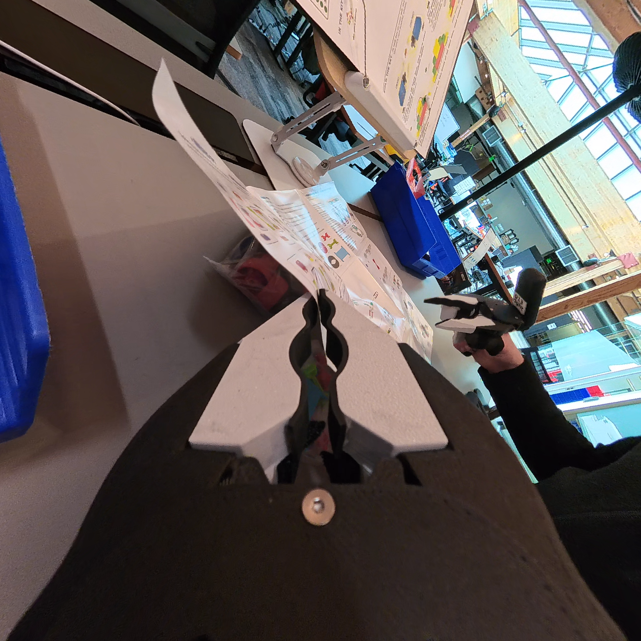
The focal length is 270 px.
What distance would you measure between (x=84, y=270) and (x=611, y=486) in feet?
1.87

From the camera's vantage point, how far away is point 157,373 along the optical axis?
197 millimetres

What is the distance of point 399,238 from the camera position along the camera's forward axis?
72.2cm

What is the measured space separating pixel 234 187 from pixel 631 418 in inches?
179.16

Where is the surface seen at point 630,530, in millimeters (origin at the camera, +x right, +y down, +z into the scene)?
(301, 204, 261)

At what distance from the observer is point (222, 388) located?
7.8 centimetres

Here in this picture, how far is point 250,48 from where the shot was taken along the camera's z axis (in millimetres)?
3300

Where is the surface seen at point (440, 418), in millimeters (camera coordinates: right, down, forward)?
(31, 25, 69)

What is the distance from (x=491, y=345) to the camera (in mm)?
478

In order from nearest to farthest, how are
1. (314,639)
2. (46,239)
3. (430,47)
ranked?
(314,639) < (46,239) < (430,47)

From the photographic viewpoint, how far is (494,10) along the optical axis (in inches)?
191.29

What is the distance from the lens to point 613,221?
4.86 metres

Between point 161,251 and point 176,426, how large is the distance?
0.22 metres

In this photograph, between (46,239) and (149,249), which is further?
(149,249)

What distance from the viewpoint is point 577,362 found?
16.275 ft

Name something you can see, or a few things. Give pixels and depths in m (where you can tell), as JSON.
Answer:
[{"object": "blue bin", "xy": [20, 294], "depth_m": 0.086}, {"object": "tilted board", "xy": [399, 62], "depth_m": 0.384}, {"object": "sheet", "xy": [298, 225]}]

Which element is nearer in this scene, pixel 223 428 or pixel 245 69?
pixel 223 428

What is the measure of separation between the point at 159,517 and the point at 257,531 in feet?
0.06
